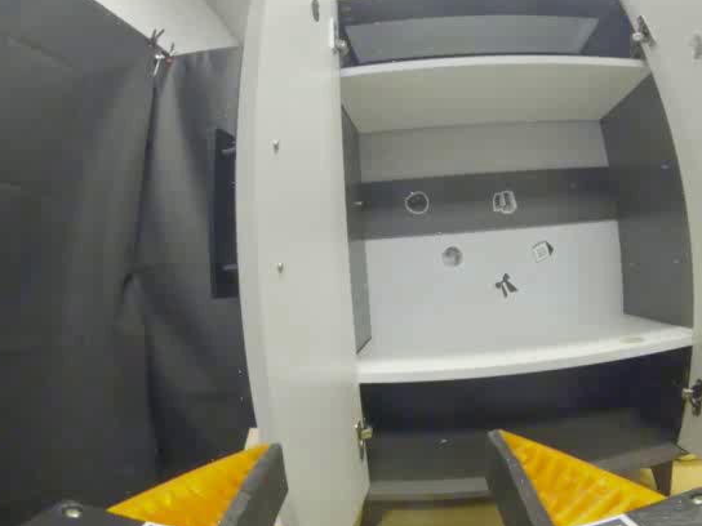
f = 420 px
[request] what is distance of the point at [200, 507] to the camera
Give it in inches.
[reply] about 3.9 in
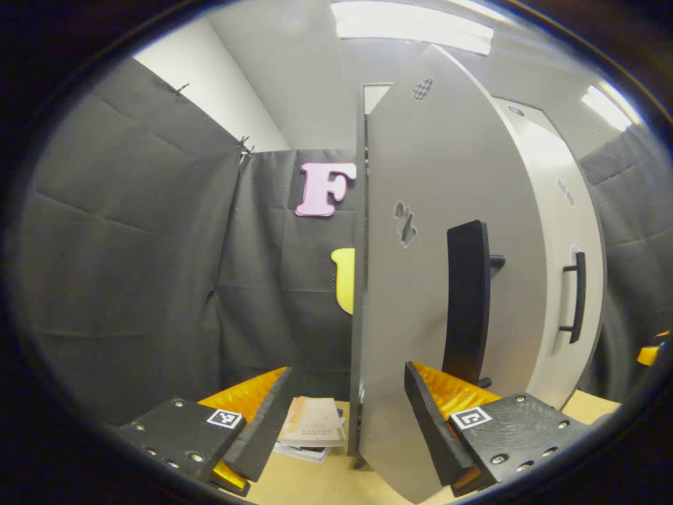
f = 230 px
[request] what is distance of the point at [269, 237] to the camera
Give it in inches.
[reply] about 40.0 in
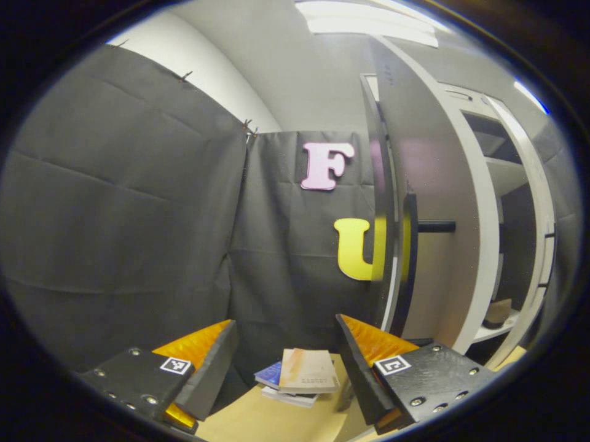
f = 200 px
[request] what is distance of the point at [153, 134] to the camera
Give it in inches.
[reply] about 22.4 in
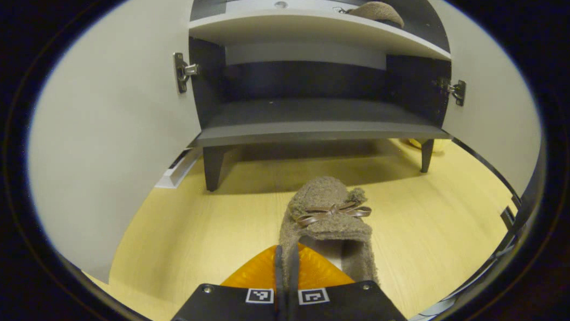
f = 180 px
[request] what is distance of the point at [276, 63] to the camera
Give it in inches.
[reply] about 14.2 in
